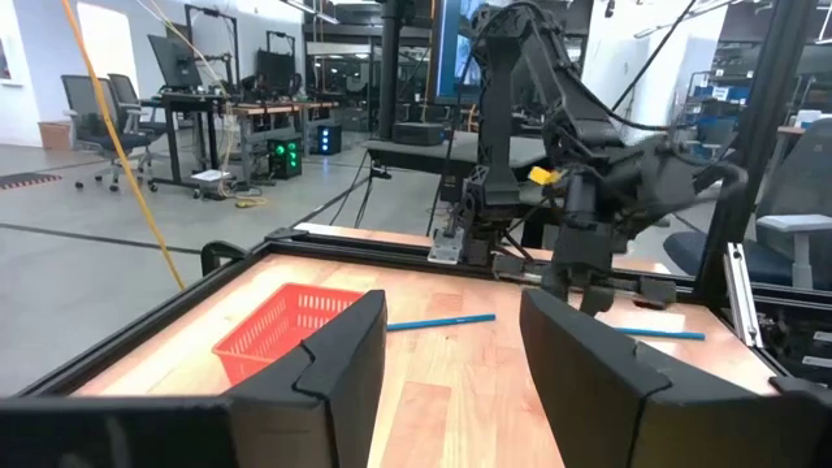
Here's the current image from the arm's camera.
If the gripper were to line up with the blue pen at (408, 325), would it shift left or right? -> Hmm, left.
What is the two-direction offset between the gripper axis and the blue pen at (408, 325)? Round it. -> You'd move 0.02 m to the left and 0.23 m down.
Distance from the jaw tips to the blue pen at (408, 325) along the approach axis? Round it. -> I'd say 0.37 m.
